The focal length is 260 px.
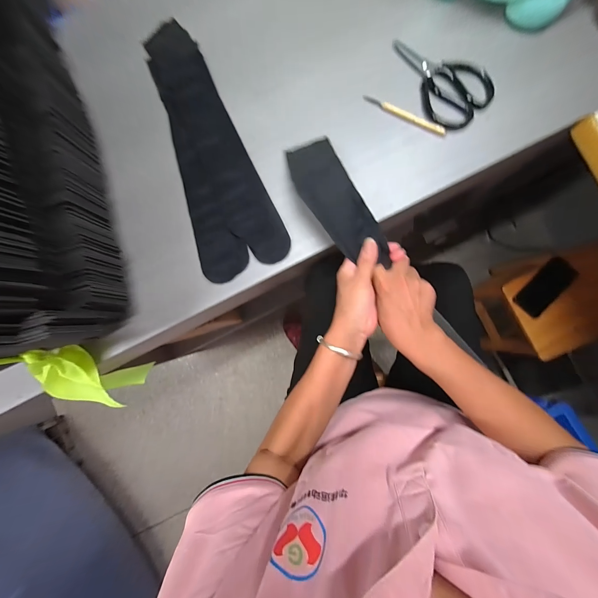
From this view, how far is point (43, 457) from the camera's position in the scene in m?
0.988

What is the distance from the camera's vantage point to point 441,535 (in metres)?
0.183

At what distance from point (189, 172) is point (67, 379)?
0.378m

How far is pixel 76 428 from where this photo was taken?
1071 millimetres

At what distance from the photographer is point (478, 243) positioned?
3.565 ft

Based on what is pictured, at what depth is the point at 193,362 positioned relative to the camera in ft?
3.710

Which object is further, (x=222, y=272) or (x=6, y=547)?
(x=6, y=547)

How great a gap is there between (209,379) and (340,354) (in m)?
0.941

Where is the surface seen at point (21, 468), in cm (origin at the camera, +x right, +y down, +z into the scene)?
(-99.4, 60.6, 92.4)

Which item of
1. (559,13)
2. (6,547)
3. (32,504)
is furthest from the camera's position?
(32,504)

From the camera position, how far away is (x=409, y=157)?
432mm

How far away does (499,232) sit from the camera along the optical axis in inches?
44.92

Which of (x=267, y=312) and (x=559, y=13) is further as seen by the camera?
(x=267, y=312)

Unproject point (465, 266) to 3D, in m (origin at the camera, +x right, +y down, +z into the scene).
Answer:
(0.725, -0.143, 1.124)

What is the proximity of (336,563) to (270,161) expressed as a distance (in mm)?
493

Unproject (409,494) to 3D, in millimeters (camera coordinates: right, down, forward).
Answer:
(96, 170, 225)

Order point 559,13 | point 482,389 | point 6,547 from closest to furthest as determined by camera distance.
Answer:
point 482,389, point 559,13, point 6,547

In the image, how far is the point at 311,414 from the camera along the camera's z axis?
1.131 feet

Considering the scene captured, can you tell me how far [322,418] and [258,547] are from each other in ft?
0.533

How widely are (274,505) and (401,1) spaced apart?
2.432 feet

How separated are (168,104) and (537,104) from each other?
63.8 cm

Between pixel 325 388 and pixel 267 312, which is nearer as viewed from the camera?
pixel 325 388

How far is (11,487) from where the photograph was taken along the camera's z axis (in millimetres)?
862
